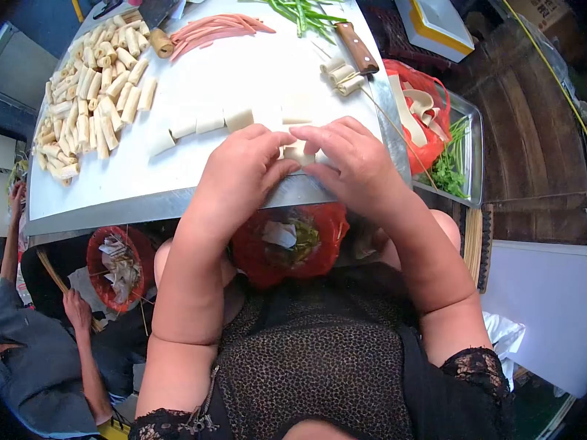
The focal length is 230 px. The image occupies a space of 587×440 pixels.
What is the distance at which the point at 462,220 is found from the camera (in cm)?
57.5

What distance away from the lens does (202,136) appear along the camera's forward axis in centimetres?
26.8

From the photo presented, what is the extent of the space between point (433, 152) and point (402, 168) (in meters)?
0.32

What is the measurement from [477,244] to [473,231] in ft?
0.18

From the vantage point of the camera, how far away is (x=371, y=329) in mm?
249

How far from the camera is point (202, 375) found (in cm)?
21.6

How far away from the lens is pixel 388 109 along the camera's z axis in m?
0.28

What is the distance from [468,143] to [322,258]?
0.59 m

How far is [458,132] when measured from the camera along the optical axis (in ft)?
1.69

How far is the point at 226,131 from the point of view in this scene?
269mm

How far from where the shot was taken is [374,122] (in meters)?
0.28

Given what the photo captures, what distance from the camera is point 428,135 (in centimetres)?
48.2

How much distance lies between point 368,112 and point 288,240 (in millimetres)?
369

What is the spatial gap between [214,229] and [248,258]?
36.5 centimetres

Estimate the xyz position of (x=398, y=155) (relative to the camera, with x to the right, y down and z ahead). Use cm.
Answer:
(14.7, -8.9, 28.2)

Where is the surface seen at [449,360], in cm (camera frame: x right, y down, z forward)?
(17.1, 15.7, 16.7)

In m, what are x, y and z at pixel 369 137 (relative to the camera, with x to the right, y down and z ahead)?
(0.081, -0.087, 0.219)

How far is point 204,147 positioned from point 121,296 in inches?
22.81
